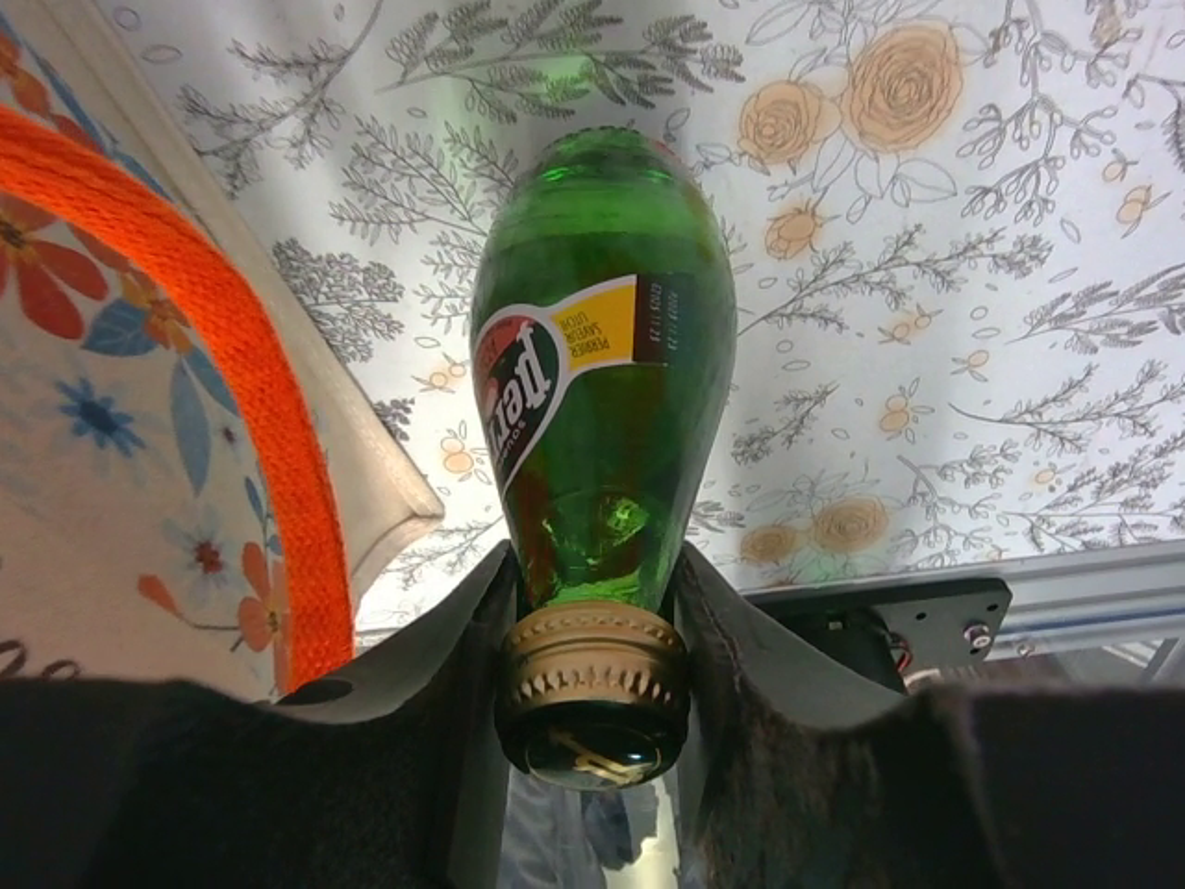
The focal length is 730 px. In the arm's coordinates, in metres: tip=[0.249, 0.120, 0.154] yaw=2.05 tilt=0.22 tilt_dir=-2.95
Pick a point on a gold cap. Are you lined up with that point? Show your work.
Gold cap: at (595, 699)
Going straight down, the gripper lands at: (595, 543)
Gap right in the picture ≈ -0.002 m
Gap up in the picture ≈ 0.016 m (measured in the arm's xy plane; from this camera angle, the point appears below the landing spot)
Picture right, in the arm's axes = (cos(yaw), sin(yaw)) = (cos(2.05), sin(2.05)) = (-0.461, 0.887)
Picture up, in the arm's axes = (-sin(yaw), cos(yaw)) = (-0.887, -0.461)
Move = gap right × picture right + gap up × picture up = -0.002 × (-0.461, 0.887) + 0.016 × (-0.887, -0.461) = (-0.013, -0.009) m
Target = tip + move = (0.249, 0.120) + (-0.013, -0.009) = (0.236, 0.111) m
Length of the move = √((-0.013)² + (-0.009)²) = 0.016 m
Lined up (within 0.02 m)? 0.016 < 0.02, so yes
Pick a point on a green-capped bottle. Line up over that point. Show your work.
Green-capped bottle: at (602, 343)
Going straight down, the gripper lands at: (595, 543)
Gap right in the picture ≈ 0.003 m
Gap up in the picture ≈ 0.038 m
Picture right, in the arm's axes = (cos(yaw), sin(yaw)) = (cos(2.05), sin(2.05)) = (-0.461, 0.887)
Picture up, in the arm's axes = (-sin(yaw), cos(yaw)) = (-0.887, -0.461)
Move = gap right × picture right + gap up × picture up = 0.003 × (-0.461, 0.887) + 0.038 × (-0.887, -0.461) = (-0.035, -0.015) m
Target = tip + move = (0.249, 0.120) + (-0.035, -0.015) = (0.214, 0.105) m
Length of the move = √((-0.035)² + (-0.015)²) = 0.038 m
Lined up before the move (within 0.02 m)? 0.038 ≥ 0.02, so no
